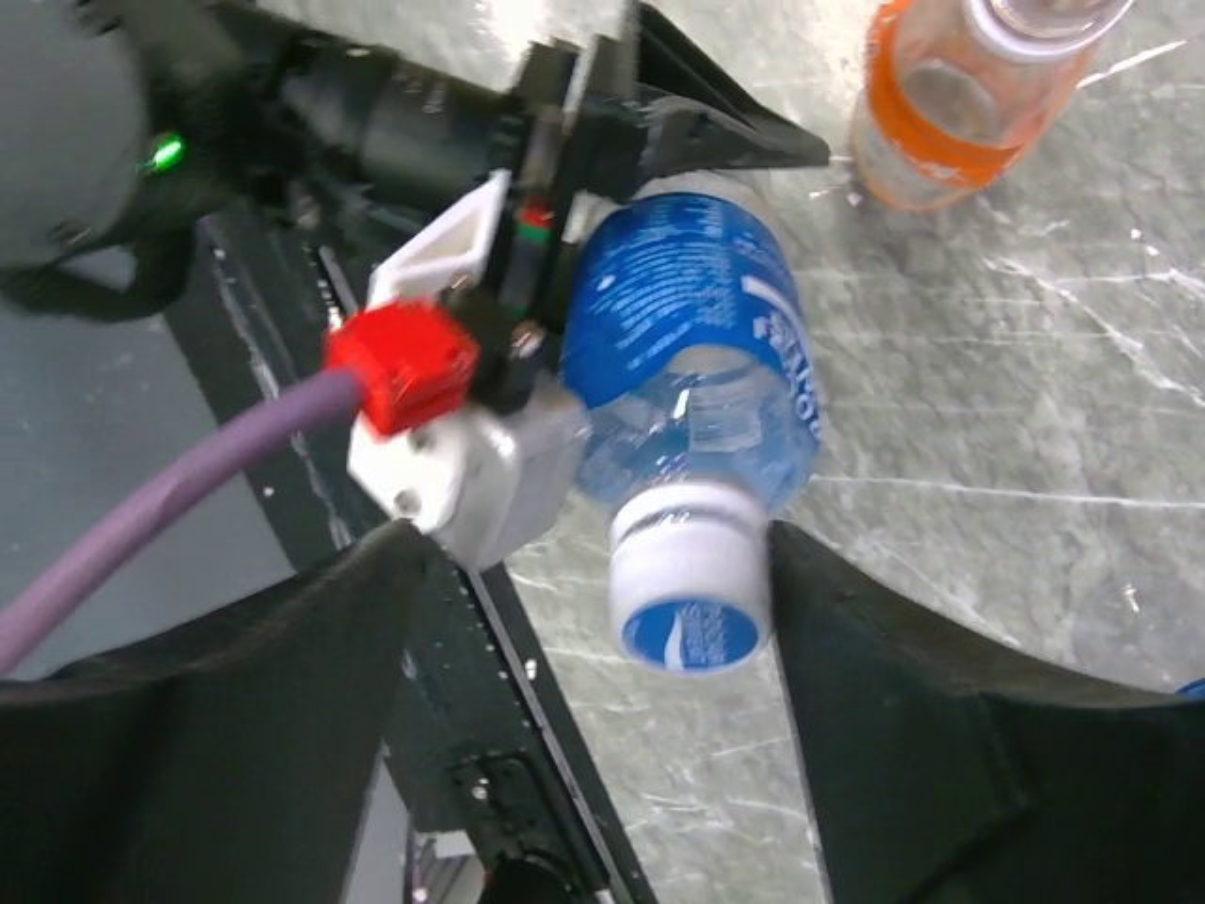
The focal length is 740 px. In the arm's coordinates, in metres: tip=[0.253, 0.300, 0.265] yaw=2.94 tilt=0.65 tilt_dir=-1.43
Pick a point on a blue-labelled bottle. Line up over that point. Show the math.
Blue-labelled bottle: pixel (688, 366)
Going straight down, the gripper lands at: (608, 516)
Error right in the image ≈ 0.017 m
Error up in the image ≈ 0.033 m
Image right, in the arm's axes = (cos(yaw), sin(yaw)) = (cos(2.94), sin(2.94)) = (-0.980, 0.200)
Image up, in the arm's axes = (-sin(yaw), cos(yaw)) = (-0.200, -0.980)
Move = error right * image right + error up * image up = 0.017 * (-0.980, 0.200) + 0.033 * (-0.200, -0.980) = (-0.023, -0.029) m
New position = tip + move = (0.253, 0.300) + (-0.023, -0.029) = (0.230, 0.271) m
Length of the move = sqrt((-0.023)^2 + (-0.029)^2) = 0.037 m
Lined up already (within 0.02 m)? 0.037 >= 0.02, so no
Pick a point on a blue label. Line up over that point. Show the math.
Blue label: pixel (680, 635)
Going straight down, the gripper lands at: (608, 516)
Error right in the image ≈ 0.022 m
Error up in the image ≈ -0.011 m
Image right, in the arm's axes = (cos(yaw), sin(yaw)) = (cos(2.94), sin(2.94)) = (-0.980, 0.200)
Image up, in the arm's axes = (-sin(yaw), cos(yaw)) = (-0.200, -0.980)
Move = error right * image right + error up * image up = 0.022 * (-0.980, 0.200) + (-0.011) * (-0.200, -0.980) = (-0.019, 0.015) m
New position = tip + move = (0.253, 0.300) + (-0.019, 0.015) = (0.234, 0.315) m
Length of the move = sqrt((-0.019)^2 + 0.015^2) = 0.024 m
Lined up already (within 0.02 m)? 0.024 >= 0.02, so no
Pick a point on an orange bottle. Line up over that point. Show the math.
Orange bottle: pixel (968, 76)
Going straight down, the gripper lands at: (608, 516)
Error right in the image ≈ 0.070 m
Error up in the image ≈ 0.092 m
Image right, in the arm's axes = (cos(yaw), sin(yaw)) = (cos(2.94), sin(2.94)) = (-0.980, 0.200)
Image up, in the arm's axes = (-sin(yaw), cos(yaw)) = (-0.200, -0.980)
Move = error right * image right + error up * image up = 0.070 * (-0.980, 0.200) + 0.092 * (-0.200, -0.980) = (-0.087, -0.076) m
New position = tip + move = (0.253, 0.300) + (-0.087, -0.076) = (0.166, 0.224) m
Length of the move = sqrt((-0.087)^2 + (-0.076)^2) = 0.116 m
Lined up already (within 0.02 m)? 0.116 >= 0.02, so no
